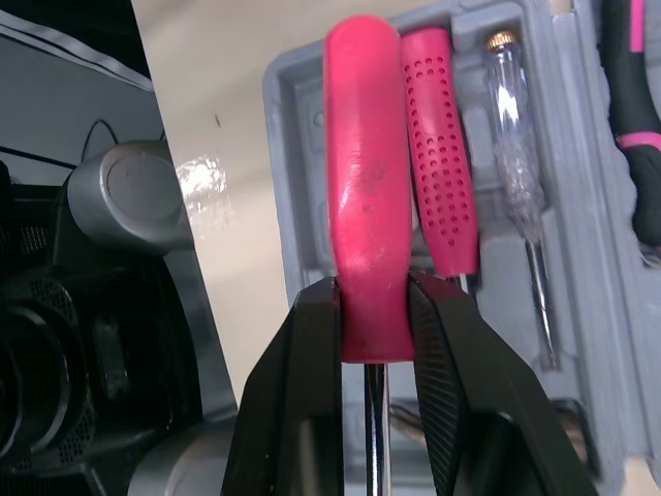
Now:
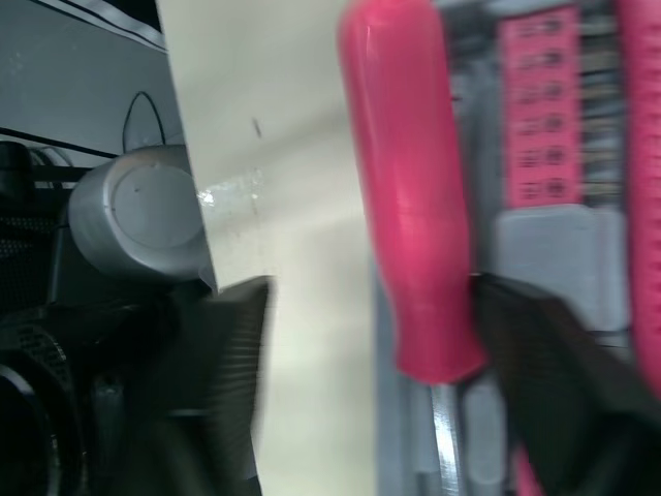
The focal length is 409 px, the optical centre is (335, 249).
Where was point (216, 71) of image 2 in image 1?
[177, 90]
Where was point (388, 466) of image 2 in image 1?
hidden
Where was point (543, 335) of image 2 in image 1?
on the gripper
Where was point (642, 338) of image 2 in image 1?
[425, 226]
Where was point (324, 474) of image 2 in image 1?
hidden
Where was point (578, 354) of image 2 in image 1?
on the gripper
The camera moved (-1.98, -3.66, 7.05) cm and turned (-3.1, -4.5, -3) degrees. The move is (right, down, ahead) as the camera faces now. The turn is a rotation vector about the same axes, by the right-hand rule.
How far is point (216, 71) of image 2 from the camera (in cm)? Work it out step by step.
In image 1: (177, 90)
Lens distortion: small
With the camera's turn undone = (177, 90) rotated by (3.1, 4.5, 3) degrees = (219, 61)
Parallax in y = 61 - 71 = -10 px
Pixels from centre = 61 - 249 = -188 px
Depth = (focal length * move down - pixels from centre * move ahead) / parallax = (409 * (-3.66) - (-188) * 7.05) / (-10) = (-1496.94 - (-1325.4)) / (-10) = -171.54 / (-10) = 17.2 cm
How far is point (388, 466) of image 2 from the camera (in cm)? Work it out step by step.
In image 1: hidden, so can't triangulate
Depth by eye: about 11.4 cm
